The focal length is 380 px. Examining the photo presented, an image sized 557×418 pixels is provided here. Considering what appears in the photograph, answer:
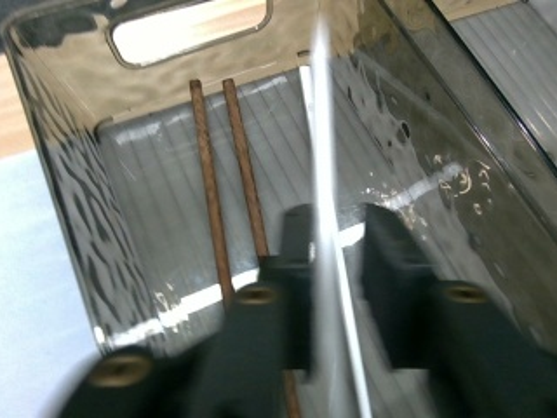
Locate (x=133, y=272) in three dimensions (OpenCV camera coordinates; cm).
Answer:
(-6.7, 2.9, 18.0)

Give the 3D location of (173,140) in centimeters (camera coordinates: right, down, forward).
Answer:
(-6.1, -4.0, 22.5)

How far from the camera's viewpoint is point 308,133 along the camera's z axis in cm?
22.6

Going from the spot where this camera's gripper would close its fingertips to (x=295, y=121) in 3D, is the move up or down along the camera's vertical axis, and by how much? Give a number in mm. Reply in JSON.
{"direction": "up", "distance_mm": 61}

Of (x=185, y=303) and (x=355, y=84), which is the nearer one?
(x=185, y=303)

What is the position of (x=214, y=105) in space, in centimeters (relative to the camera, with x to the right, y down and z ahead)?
(-3.8, -6.3, 23.2)

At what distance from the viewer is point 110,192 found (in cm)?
20.5

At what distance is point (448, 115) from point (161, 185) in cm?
15.2

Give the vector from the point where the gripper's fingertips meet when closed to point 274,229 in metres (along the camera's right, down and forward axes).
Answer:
(-0.020, 0.003, 0.092)

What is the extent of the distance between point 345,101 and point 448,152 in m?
0.084

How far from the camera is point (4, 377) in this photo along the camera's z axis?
0.181 metres

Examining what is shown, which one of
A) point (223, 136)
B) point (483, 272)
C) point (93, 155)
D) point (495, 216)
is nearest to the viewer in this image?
point (495, 216)

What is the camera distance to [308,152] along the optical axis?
0.727 ft

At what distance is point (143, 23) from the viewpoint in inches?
7.42

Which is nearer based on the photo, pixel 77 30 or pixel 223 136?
pixel 77 30

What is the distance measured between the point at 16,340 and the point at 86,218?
87 mm

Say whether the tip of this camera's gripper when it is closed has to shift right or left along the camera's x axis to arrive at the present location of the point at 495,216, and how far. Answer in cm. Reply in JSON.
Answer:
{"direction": "right", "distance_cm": 7.7}

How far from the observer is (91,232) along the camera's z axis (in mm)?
146

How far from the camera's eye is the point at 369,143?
224 mm

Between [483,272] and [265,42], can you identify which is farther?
[265,42]

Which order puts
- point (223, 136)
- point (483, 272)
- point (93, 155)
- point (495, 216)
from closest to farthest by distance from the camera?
point (495, 216)
point (483, 272)
point (93, 155)
point (223, 136)

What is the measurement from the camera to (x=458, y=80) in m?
0.155

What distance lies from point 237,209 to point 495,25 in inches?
9.07

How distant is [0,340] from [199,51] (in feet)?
0.577

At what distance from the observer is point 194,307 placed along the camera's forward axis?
0.191m

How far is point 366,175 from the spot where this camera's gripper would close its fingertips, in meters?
0.113
